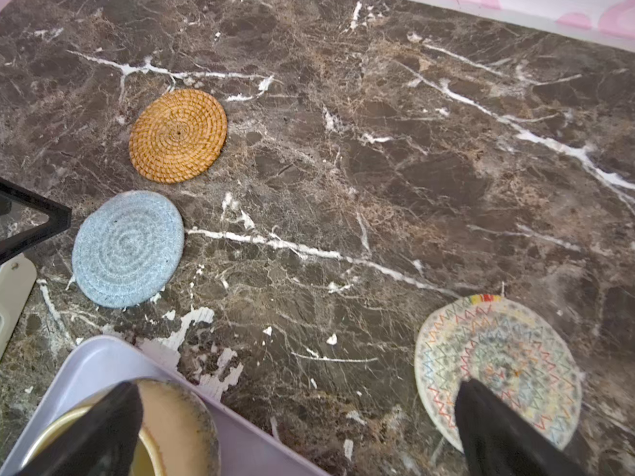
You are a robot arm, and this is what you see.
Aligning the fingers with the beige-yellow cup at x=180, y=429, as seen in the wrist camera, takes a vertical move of 9.9 centimetres down.
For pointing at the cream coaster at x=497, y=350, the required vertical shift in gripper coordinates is down.
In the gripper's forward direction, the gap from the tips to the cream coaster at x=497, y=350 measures 10.4 centimetres.
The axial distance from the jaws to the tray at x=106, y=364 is 12.8 centimetres.
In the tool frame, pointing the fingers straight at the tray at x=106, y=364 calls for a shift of 15.5 centimetres to the left and 14.0 centimetres down.
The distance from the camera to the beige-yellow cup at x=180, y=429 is 18.5 centimetres.
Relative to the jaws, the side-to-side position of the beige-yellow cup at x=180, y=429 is 6.3 centimetres to the left.
